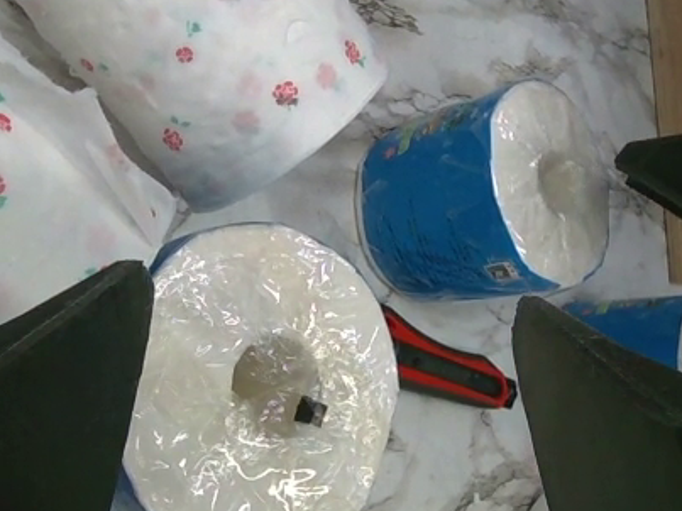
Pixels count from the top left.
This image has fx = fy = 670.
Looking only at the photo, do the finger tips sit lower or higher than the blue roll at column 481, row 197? Lower.
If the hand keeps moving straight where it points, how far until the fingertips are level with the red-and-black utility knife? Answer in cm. Around 10.8 cm.
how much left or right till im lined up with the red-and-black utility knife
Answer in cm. 5.5 cm right.
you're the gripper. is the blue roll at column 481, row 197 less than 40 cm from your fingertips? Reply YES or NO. YES.
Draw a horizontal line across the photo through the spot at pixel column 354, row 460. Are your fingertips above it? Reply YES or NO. YES.
